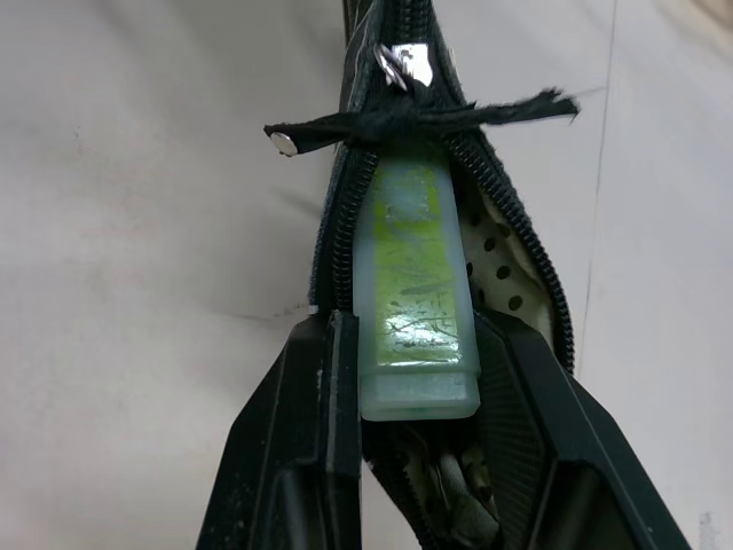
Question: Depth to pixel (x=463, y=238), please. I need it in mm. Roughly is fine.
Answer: 103 mm

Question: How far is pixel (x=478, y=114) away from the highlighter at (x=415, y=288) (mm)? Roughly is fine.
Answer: 37 mm

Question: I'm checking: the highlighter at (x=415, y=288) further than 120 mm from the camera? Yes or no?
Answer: no

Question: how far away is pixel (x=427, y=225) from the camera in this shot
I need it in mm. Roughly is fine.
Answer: 95 mm

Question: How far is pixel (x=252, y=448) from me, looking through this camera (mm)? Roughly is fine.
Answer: 62 mm

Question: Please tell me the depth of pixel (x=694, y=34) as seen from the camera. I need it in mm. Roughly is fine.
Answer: 402 mm

